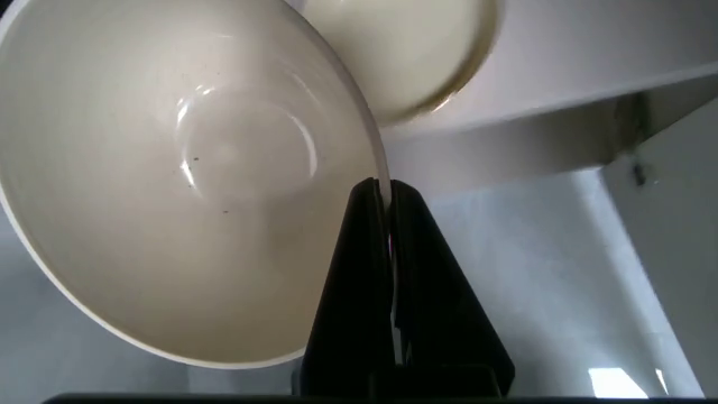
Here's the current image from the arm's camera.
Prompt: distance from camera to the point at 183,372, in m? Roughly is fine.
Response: Its depth is about 0.76 metres.

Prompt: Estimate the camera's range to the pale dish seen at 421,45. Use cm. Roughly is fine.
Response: About 28 centimetres.

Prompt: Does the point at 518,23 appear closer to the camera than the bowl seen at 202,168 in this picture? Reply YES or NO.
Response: NO.

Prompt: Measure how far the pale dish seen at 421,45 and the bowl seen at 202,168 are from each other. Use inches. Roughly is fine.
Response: Around 8 inches, point to point.

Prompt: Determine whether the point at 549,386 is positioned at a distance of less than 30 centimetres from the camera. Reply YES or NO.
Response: NO.

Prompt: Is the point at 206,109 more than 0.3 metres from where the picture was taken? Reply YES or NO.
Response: NO.

